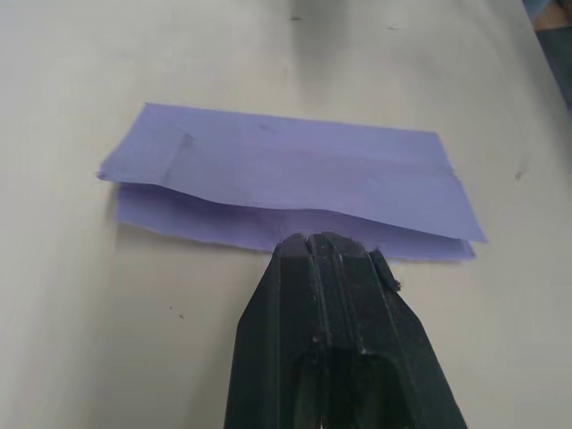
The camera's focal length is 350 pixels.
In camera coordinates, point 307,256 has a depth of 7 centimetres.
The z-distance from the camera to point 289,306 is 6 centimetres.
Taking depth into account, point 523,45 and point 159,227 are 23 centimetres apart.
